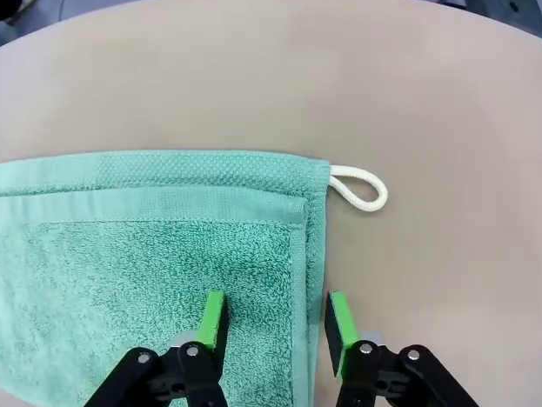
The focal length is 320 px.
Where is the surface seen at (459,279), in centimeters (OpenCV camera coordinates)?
(10.5, 4.2, 15.0)

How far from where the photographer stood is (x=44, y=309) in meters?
0.161

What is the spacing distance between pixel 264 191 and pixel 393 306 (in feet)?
0.301

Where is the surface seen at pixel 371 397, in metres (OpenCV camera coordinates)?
(0.027, 0.053, 0.072)

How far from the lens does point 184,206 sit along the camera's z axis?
15.0 cm

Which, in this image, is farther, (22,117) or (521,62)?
(22,117)

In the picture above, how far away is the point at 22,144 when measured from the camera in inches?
6.53

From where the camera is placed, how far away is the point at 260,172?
0.150 meters

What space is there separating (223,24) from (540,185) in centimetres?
20.9

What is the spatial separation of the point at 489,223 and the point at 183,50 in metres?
0.194

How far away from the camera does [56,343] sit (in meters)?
0.159

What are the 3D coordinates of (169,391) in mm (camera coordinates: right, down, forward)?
(-34, 62, 88)

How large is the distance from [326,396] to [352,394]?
10.6cm

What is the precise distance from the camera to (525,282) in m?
0.146

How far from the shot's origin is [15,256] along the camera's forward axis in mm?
167

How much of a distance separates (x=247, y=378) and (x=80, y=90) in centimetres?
19.2

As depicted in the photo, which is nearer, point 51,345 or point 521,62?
point 521,62

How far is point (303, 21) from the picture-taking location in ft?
0.487

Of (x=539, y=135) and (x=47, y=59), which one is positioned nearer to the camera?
(x=539, y=135)

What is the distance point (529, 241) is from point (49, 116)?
0.311 m

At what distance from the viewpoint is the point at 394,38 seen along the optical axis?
0.145m
